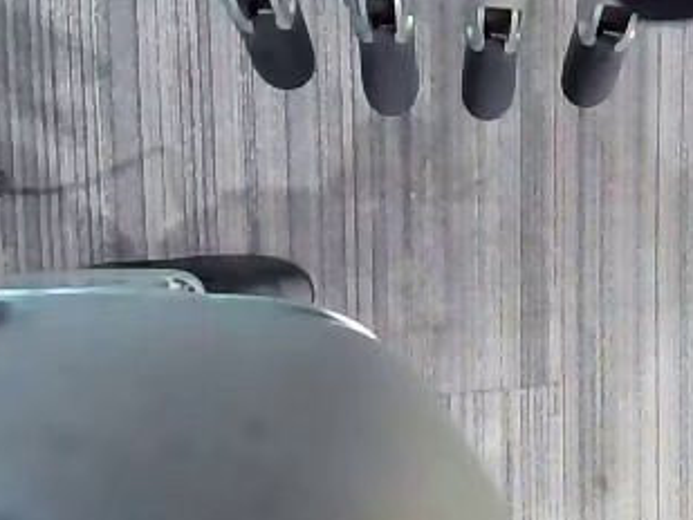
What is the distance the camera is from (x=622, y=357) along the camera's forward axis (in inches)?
28.07

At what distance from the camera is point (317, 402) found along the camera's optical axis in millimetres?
203

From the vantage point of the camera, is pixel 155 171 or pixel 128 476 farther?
pixel 155 171

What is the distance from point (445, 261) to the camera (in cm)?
65.9

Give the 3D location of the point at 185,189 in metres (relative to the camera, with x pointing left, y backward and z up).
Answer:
(0.131, -0.613, 0.059)

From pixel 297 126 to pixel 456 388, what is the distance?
0.289 metres

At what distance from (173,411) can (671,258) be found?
680 millimetres

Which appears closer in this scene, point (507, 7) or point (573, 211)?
point (507, 7)

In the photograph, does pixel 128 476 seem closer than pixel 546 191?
Yes

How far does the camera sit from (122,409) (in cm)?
15.7

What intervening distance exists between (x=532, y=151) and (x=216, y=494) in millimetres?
586

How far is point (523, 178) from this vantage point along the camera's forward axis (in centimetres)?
66.8

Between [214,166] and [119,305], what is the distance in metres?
0.433

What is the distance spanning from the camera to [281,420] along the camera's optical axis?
17.5cm

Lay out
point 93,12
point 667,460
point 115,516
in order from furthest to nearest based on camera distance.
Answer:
1. point 667,460
2. point 93,12
3. point 115,516

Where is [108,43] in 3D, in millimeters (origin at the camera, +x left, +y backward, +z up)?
(183, -592, 171)

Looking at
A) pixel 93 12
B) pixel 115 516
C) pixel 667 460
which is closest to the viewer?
pixel 115 516

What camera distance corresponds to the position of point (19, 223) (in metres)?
0.593

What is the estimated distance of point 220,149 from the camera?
0.618 metres

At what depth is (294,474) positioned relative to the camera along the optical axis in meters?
0.160

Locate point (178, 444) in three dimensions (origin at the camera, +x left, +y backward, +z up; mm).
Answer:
(33, -151, -38)

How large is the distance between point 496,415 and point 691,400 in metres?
0.246

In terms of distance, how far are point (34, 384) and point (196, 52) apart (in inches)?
19.45
